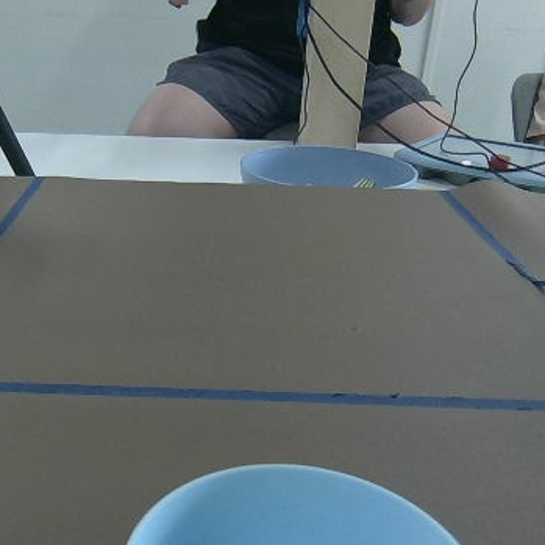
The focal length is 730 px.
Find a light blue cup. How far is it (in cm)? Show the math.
Location: (283, 164)
Edges: (241, 163), (414, 169)
Apparent size = √((414 − 241)² + (169 − 163)²) = 173 px
Real size ≈ 19.5 cm
Depth = focal length × real size ÷ apparent size = 730 × 19.5 ÷ 173 = 82.3 cm
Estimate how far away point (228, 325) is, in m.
0.447
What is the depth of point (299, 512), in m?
0.189
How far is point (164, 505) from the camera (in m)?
0.174
